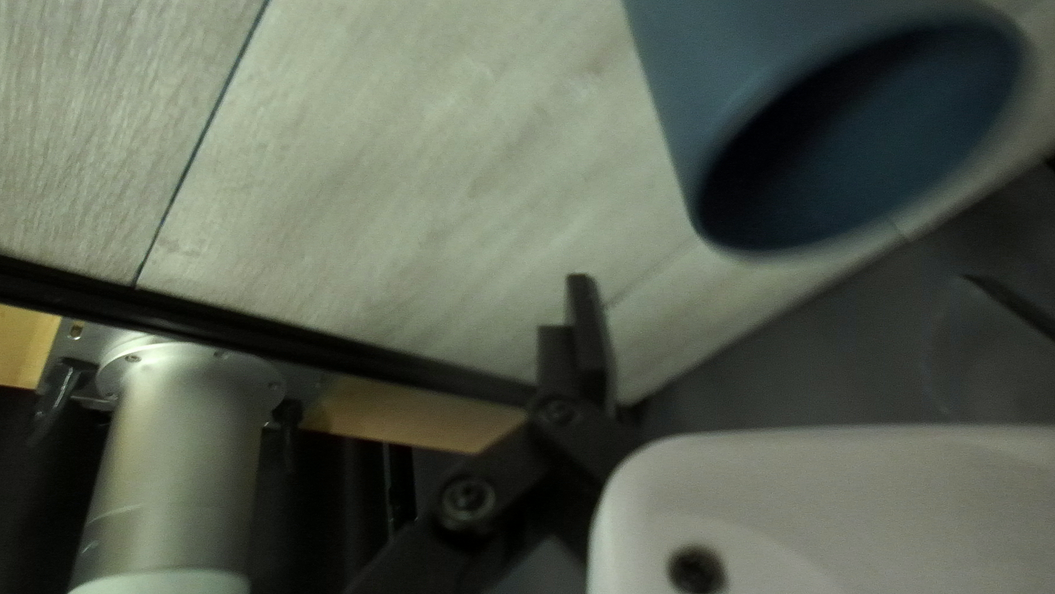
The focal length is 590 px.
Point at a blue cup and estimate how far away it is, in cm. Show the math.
Location: (703, 99)
Opposite edges: (663, 128), (1000, 128)
Size in pixels = 1000 - 663 = 337 px
Actual size ~ 9.0 cm
Depth = focal length * actual size / size in pixels = 590 * 9.0 / 337 = 15.8 cm
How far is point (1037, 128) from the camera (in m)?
0.384
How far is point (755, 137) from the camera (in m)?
0.225
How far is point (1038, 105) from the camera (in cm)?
36.6
